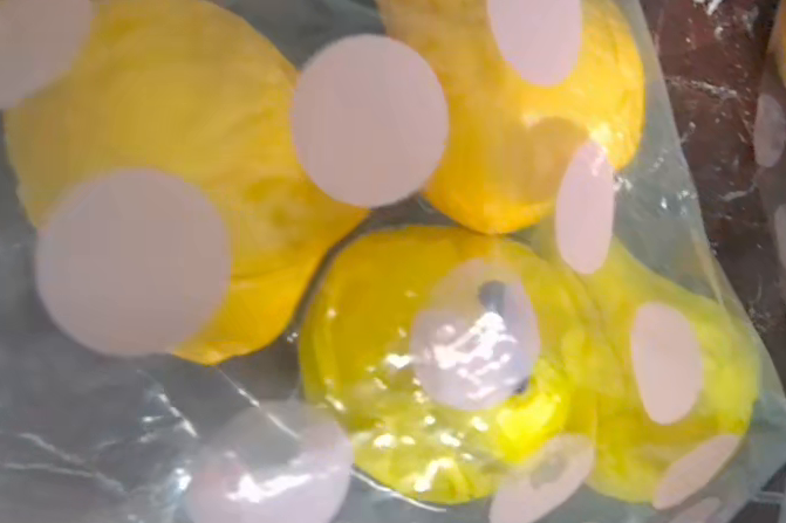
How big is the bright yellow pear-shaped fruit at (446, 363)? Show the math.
Actual size ≈ 4.7 cm
Endpoints: (439, 503), (453, 229)
Size in the image = √((453 - 439)² + (503 - 229)²) = 274 px
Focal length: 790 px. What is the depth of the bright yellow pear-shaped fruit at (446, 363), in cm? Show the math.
Distance from the camera = focal length · actual size / size in the image = 790 · 4.7 / 274 = 13.6 cm
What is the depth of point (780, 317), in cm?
31.0
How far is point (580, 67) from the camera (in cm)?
15.7
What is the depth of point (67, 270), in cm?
11.2
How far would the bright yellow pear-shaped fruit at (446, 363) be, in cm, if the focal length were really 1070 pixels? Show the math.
Distance from the camera = focal length · actual size / size in the image = 1070 · 4.7 / 274 = 18.4 cm
